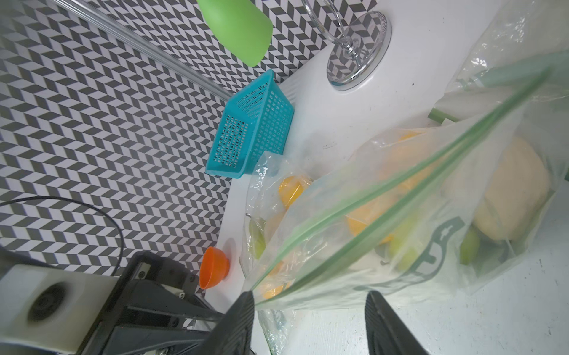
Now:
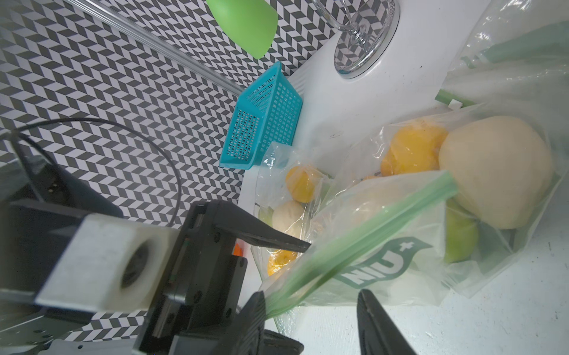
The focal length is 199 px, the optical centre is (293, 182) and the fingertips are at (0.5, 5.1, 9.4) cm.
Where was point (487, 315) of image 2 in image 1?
[484, 330]
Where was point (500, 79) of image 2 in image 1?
[492, 101]
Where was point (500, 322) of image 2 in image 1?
[496, 337]
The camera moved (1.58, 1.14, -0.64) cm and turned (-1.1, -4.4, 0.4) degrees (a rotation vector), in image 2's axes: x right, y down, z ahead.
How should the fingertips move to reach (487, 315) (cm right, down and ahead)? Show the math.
In image 1: (484, 330)
Lens distortion: small
With the camera's turn undone = (484, 330) rotated by (1.1, 4.4, -0.4) degrees = (514, 334)
Disparity in x = 514 - 487 = 27 px
Pixels from centre = 514 - 293 = 221 px
Depth = (focal length × move right - pixels from centre × move ahead) / disparity = (199 × 1.58 - 221 × (-0.64)) / 27 = (314.42 - (-141.44)) / 27 = 455.86 / 27 = 16.9 cm
Right of the camera ≈ 16.5 cm
Down from the camera ≈ 10.6 cm
Offset = (right, down, depth) - fingertips = (16.5, 10.6, 16.9) - (0.5, 5.1, 9.4) = (16.0, 5.5, 7.5) cm
Is that point where the fingertips would close? no
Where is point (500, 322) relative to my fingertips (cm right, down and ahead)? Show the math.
In image 1: (496, 337)
Lens distortion: small
With the camera's turn undone = (496, 337) rotated by (1.1, 4.4, -0.4) degrees = (527, 343)
Disparity in x = 527 - 500 = 27 px
Pixels from centre = 527 - 293 = 234 px
Depth = (focal length × move right - pixels from centre × move ahead) / disparity = (199 × 1.58 - 234 × (-0.64)) / 27 = (314.42 - (-149.76)) / 27 = 464.18 / 27 = 17.2 cm
Right of the camera ≈ 18.0 cm
Down from the camera ≈ 11.4 cm
Offset = (right, down, depth) - fingertips = (18.0, 11.4, 17.2) - (0.5, 5.1, 9.4) = (17.5, 6.3, 7.8) cm
Is that point where the fingertips would close? no
